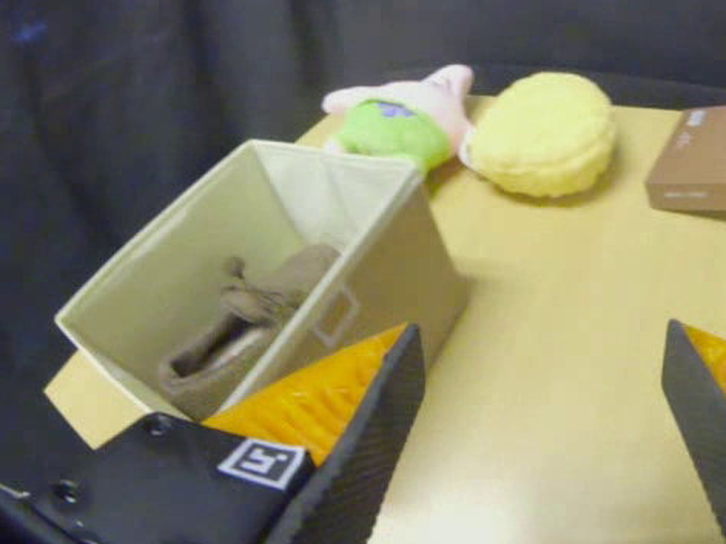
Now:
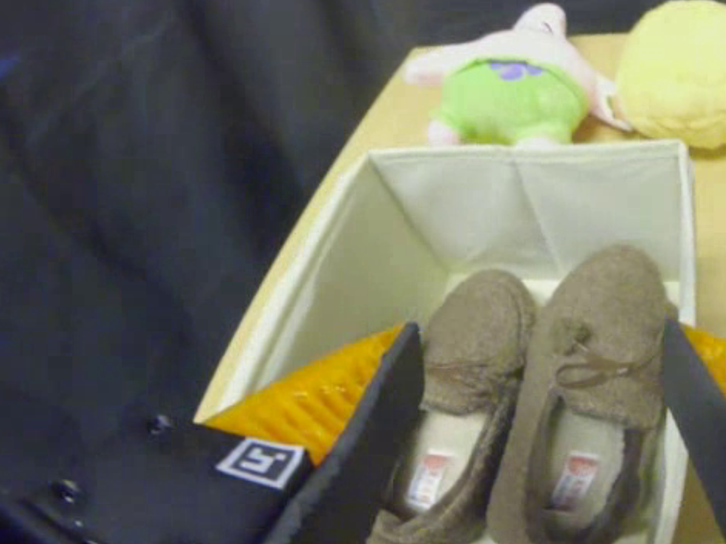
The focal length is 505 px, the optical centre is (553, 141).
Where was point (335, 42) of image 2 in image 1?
[302, 70]
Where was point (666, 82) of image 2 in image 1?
[497, 135]
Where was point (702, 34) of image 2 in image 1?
[542, 100]
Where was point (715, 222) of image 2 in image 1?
[512, 254]
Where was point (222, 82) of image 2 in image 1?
[204, 87]
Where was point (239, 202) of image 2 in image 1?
hidden
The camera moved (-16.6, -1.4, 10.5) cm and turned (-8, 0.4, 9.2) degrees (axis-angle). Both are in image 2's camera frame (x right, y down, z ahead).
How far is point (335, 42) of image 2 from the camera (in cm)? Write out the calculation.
In image 1: (302, 70)
Lens distortion: too large to triangulate
Estimated depth ~ 77.1 cm
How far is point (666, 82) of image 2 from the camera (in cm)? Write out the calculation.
In image 1: (497, 135)
Lens distortion: too large to triangulate
Estimated depth ~ 42.6 cm
